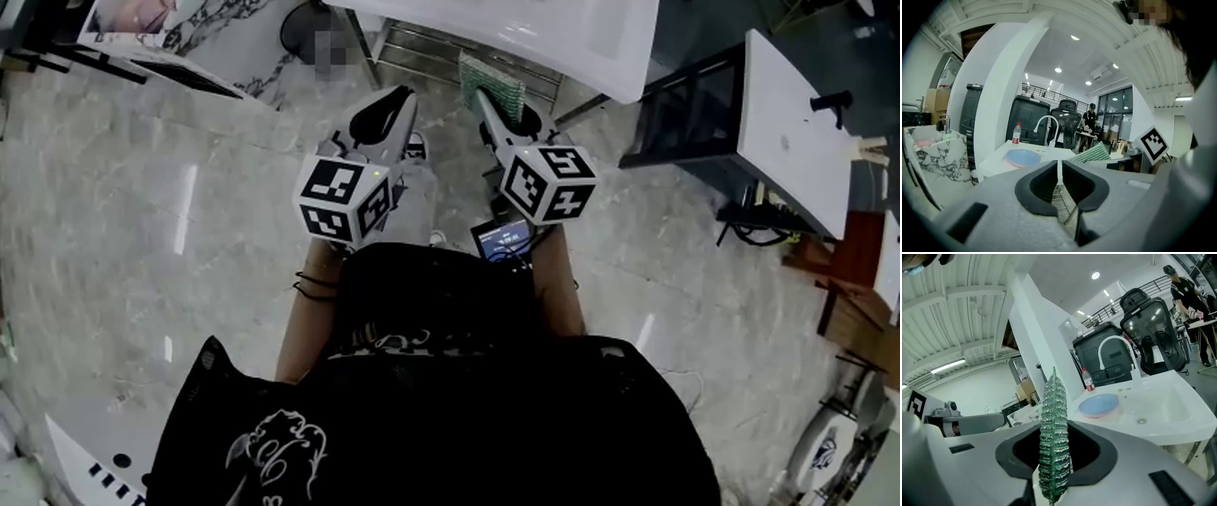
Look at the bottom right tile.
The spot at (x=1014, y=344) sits 291.4 cm from the camera.
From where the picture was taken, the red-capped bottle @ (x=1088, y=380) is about 67.2 cm away.
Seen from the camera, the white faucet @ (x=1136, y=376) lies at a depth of 43.6 cm.
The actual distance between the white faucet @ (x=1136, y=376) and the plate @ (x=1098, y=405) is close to 30.0 cm.
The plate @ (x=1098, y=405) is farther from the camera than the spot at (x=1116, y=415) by 16.7 cm.
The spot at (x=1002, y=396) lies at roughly 330.7 cm from the camera.
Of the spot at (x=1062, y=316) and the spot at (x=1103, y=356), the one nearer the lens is the spot at (x=1103, y=356).
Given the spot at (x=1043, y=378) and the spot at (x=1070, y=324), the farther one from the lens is the spot at (x=1070, y=324).
